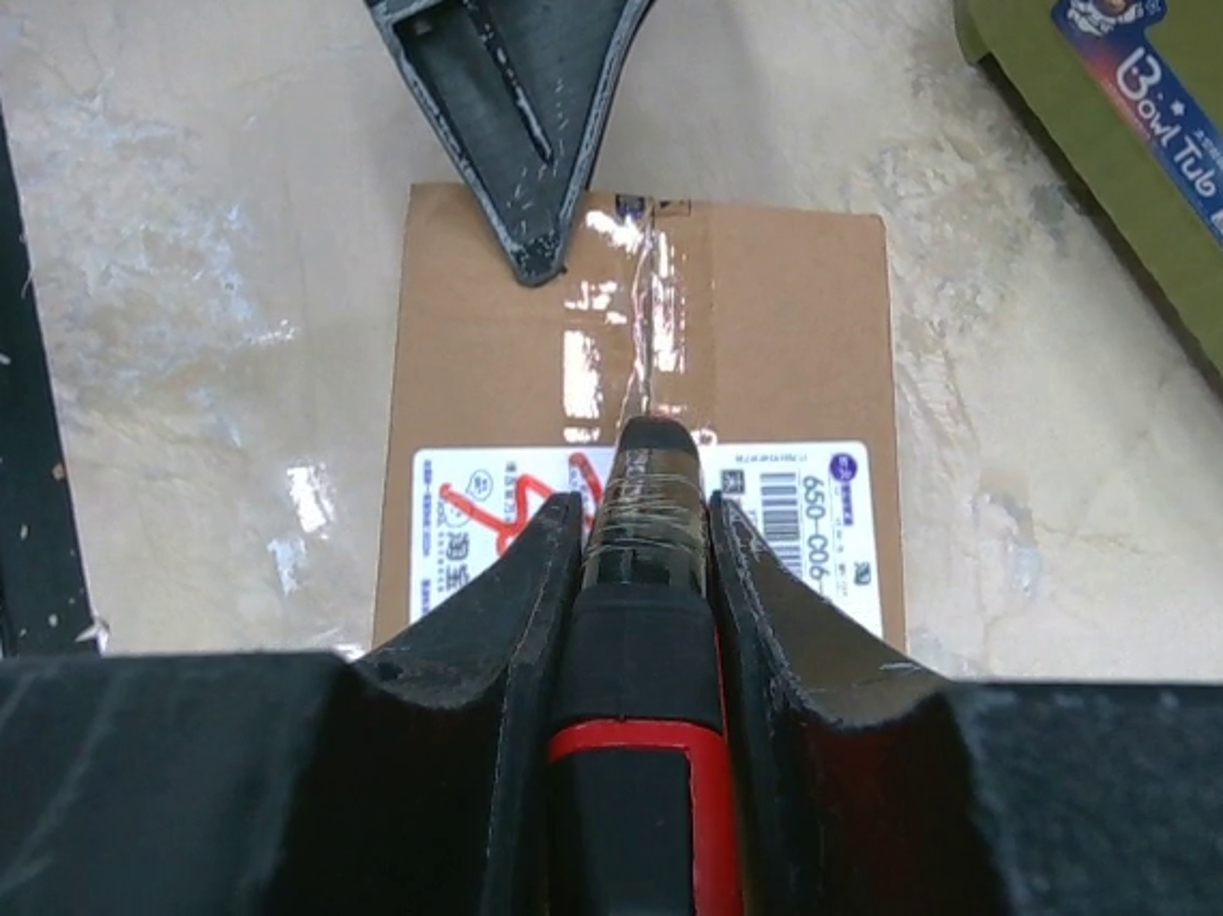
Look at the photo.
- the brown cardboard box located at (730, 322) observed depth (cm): 24.6
